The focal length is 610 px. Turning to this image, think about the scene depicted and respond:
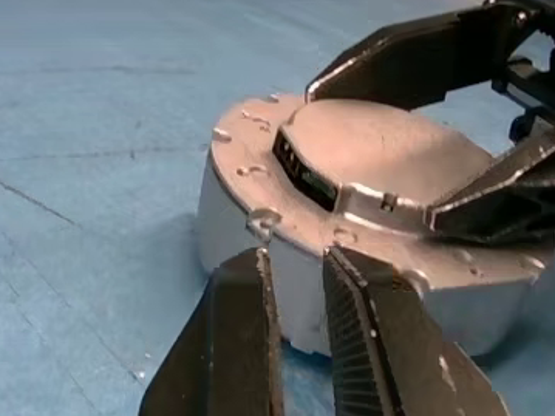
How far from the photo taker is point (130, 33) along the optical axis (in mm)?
351

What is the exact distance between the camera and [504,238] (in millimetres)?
146

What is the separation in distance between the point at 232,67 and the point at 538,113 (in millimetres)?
190

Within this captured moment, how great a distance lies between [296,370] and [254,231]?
0.118 ft

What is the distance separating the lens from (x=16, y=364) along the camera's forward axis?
125 millimetres

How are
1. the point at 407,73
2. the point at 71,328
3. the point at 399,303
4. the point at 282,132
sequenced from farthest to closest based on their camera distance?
the point at 407,73 > the point at 282,132 > the point at 71,328 > the point at 399,303

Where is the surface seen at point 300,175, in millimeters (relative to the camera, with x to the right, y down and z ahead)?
(6, -8, 149)

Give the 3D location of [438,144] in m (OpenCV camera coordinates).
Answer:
(0.043, -0.017, 0.167)

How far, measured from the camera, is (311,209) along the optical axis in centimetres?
14.4

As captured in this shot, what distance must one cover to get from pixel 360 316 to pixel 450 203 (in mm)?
65

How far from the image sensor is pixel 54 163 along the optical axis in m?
0.202

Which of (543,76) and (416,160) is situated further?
(543,76)

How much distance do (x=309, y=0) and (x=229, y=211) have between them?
0.474 m

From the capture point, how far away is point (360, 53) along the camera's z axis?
0.579 ft

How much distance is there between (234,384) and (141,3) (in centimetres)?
39.9

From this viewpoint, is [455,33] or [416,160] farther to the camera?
[455,33]

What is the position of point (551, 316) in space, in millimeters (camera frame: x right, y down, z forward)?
(85, 34, 193)

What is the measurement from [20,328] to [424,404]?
10.1cm

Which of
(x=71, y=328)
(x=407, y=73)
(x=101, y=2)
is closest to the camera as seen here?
(x=71, y=328)

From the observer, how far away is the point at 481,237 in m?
0.142

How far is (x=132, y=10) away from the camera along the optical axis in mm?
402

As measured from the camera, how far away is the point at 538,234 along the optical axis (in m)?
0.151

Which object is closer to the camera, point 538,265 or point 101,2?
point 538,265
